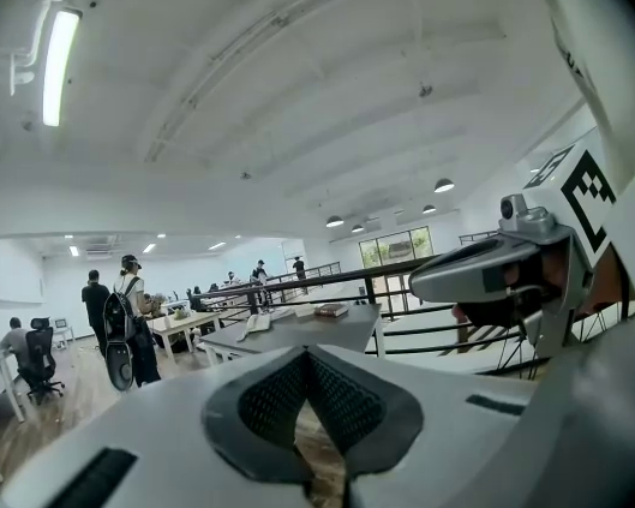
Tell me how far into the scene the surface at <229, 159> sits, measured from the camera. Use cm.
It's roughly 327 cm from the lens.
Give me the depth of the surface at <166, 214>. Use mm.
Its depth is about 2493 mm.
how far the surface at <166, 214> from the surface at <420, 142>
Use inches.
About 231 in, straight-line.
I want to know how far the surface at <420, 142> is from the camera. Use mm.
Close to 3967 mm.
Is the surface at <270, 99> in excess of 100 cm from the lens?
yes
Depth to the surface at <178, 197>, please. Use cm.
It's roughly 272 cm from the lens.
